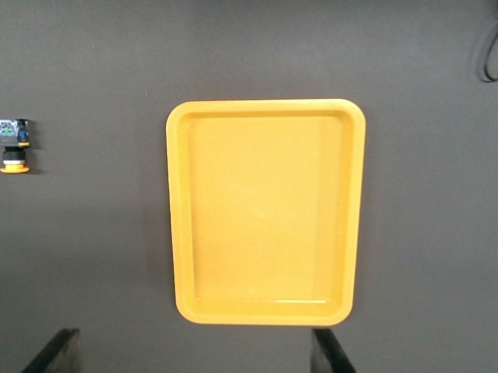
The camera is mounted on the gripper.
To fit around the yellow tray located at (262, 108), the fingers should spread 10in.
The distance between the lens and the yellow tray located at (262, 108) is 20in.
